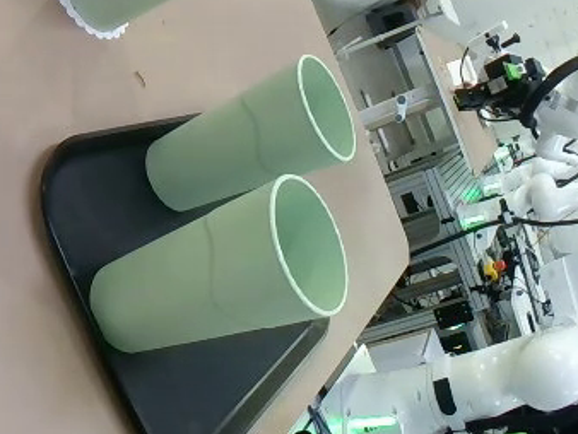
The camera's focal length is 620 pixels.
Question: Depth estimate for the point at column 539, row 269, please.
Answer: Its depth is about 2.357 meters.

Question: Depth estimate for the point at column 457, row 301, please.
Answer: Its depth is about 2.438 meters.

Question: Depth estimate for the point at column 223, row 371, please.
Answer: Its depth is about 0.492 meters.

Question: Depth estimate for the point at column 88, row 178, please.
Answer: Its depth is about 0.423 meters.

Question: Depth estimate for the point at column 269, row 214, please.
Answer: Its depth is about 0.325 meters.

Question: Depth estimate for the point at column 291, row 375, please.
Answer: Its depth is about 0.581 meters.

